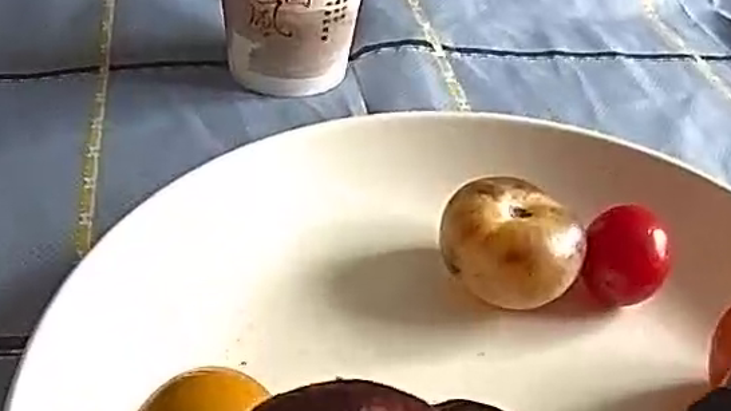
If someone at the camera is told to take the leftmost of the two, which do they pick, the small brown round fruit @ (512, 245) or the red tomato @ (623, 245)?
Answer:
the small brown round fruit
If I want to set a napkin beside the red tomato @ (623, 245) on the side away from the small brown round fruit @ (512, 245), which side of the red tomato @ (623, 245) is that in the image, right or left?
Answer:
right
